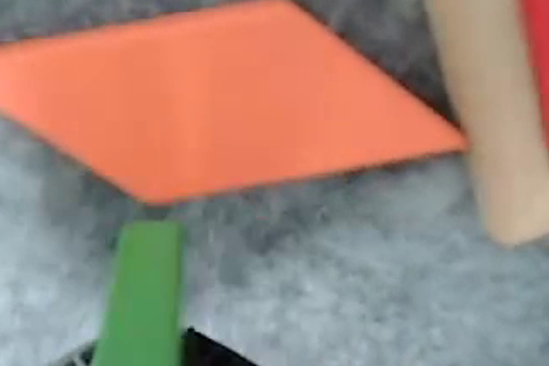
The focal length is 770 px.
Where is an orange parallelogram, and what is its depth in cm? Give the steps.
Pixel: (236, 96)
Edges: (188, 12), (219, 191)
Span in the image = sqrt((219 - 188)**2 + (191 - 12)**2) = 182 px
True span ~ 2.7 cm
Distance from the camera = focal length * true span / span in the image = 770 * 2.7 / 182 = 11.4 cm
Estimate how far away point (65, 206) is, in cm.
12.7
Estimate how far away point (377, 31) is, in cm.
11.5
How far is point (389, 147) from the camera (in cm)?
11.7
